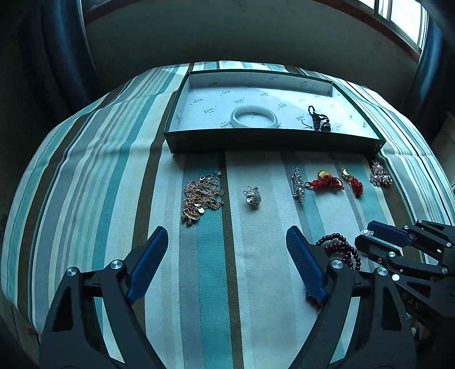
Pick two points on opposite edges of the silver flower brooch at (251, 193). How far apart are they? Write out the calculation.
Physical size ~ 2.2 cm
Edge pixels: (249, 185), (255, 207)
Size in pixels = sqrt((255 - 249)**2 + (207 - 185)**2) = 23 px
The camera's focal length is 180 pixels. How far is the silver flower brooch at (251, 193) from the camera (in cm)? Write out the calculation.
Distance from the camera = focal length * physical size / size in pixels = 180 * 2.2 / 23 = 17.2 cm
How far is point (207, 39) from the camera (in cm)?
56.3
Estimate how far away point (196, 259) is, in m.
0.141
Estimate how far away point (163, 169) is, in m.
0.197
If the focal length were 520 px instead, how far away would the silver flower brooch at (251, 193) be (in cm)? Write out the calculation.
Distance from the camera = focal length * physical size / size in pixels = 520 * 2.2 / 23 = 49.7 cm
